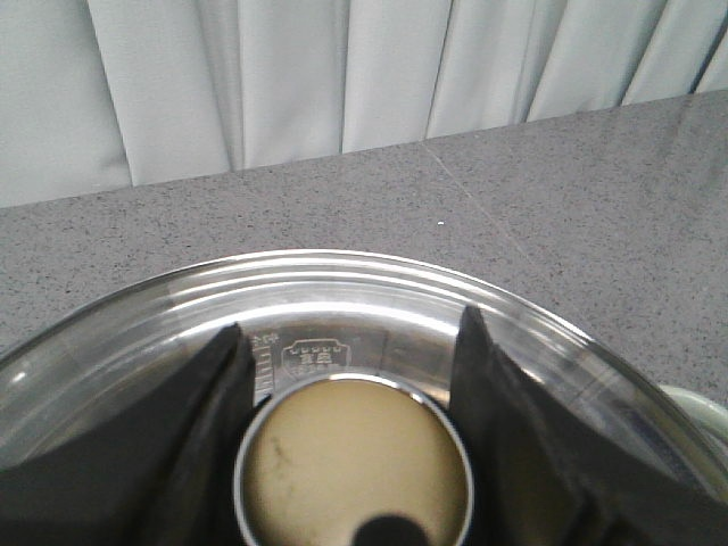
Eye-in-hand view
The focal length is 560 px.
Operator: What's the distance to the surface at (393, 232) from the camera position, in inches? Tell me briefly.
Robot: In camera coordinates, the surface at (393, 232) has a depth of 17.8 inches.
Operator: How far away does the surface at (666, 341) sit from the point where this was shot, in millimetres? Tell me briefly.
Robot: Seen from the camera, the surface at (666, 341) lies at a depth of 385 millimetres.
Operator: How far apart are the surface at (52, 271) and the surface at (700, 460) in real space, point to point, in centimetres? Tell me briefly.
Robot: Measured point to point, the surface at (52, 271) and the surface at (700, 460) are 39.0 centimetres apart.
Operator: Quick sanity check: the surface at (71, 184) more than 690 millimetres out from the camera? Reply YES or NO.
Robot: NO
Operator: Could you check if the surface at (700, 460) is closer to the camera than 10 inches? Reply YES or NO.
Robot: YES
